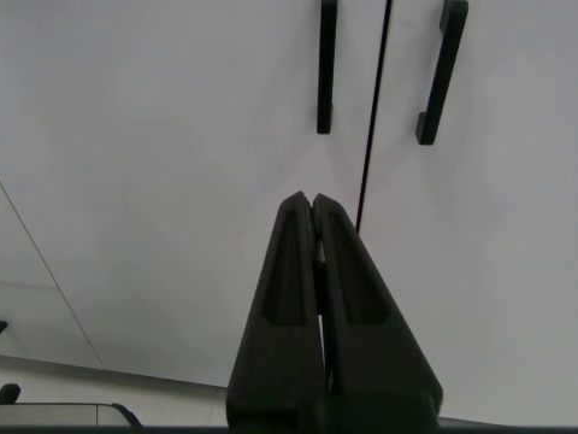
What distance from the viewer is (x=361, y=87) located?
29.8 centimetres

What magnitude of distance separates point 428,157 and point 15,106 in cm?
36.4

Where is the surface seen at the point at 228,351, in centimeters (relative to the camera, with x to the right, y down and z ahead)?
(-9.3, 20.5, 59.0)

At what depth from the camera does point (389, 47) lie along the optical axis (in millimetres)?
274

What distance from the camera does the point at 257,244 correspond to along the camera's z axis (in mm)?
429

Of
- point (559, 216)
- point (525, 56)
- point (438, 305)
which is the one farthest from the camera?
point (438, 305)

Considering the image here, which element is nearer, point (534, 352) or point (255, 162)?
point (255, 162)

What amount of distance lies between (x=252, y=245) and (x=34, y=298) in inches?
14.36

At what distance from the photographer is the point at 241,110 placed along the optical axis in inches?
12.59

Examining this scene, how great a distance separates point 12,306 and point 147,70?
0.486 meters

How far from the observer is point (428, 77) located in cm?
28.3

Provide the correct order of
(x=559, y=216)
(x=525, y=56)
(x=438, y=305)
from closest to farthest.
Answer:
(x=525, y=56) < (x=559, y=216) < (x=438, y=305)

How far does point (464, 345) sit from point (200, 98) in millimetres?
442

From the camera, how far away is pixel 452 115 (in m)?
0.299

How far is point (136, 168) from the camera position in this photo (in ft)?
1.220

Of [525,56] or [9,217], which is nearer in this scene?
[525,56]

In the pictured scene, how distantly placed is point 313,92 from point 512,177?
0.604 feet

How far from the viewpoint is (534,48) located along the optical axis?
0.262m

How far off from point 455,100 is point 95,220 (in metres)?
0.378

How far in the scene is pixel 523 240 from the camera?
1.234 ft

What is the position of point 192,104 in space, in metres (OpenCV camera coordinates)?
(-0.081, -0.093, 0.320)

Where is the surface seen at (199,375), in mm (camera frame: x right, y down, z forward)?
(-153, 270, 656)

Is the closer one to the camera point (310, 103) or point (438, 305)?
point (310, 103)
